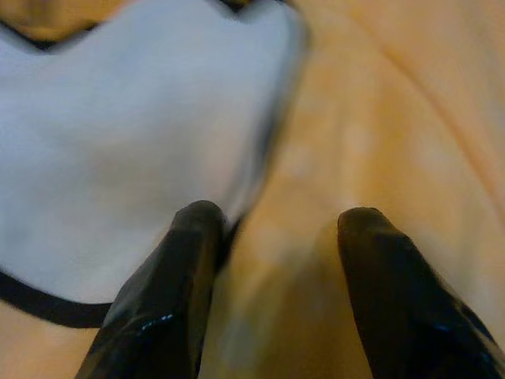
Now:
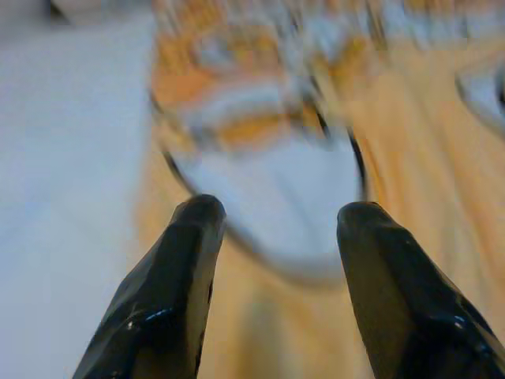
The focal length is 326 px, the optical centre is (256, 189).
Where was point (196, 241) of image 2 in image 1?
on the gripper
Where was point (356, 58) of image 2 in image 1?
out of view
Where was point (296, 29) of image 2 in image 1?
out of view
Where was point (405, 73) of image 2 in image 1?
out of view
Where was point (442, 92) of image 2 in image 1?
out of view
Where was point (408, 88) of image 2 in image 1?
out of view
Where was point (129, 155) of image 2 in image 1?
out of view
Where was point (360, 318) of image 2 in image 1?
on the gripper
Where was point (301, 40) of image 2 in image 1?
out of view
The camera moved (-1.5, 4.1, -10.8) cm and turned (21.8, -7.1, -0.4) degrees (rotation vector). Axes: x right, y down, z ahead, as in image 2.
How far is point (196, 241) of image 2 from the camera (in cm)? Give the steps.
Same point in image 1: it moves with the camera, so can't triangulate
Estimated depth ≈ 7.3 cm
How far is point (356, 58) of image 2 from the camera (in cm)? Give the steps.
Same point in image 1: out of view, so can't triangulate
Estimated depth ≈ 37.8 cm
